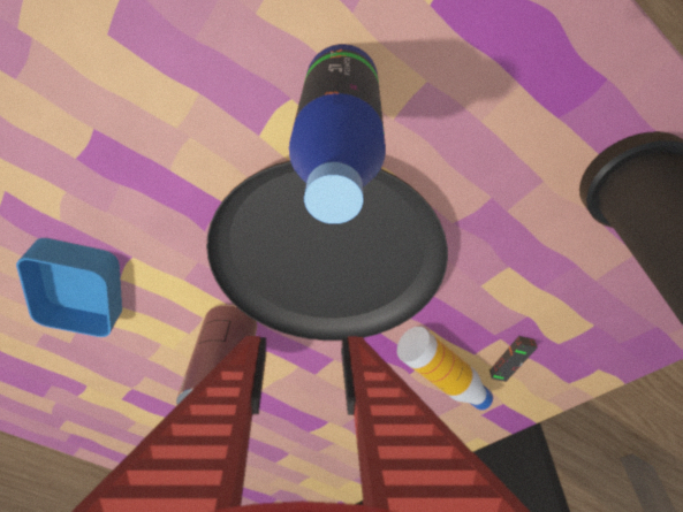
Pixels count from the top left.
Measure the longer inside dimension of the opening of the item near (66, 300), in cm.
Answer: 11.0cm
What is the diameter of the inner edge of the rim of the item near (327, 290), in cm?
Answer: 24.2cm
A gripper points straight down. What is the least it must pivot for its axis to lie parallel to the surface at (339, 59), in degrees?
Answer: 0°
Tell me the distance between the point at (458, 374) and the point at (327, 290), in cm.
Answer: 19.0cm
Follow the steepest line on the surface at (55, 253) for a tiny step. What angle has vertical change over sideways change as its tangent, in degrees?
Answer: 90°
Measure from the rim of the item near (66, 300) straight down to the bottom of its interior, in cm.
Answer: 3.3cm
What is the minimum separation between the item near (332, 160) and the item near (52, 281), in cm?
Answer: 29.2cm
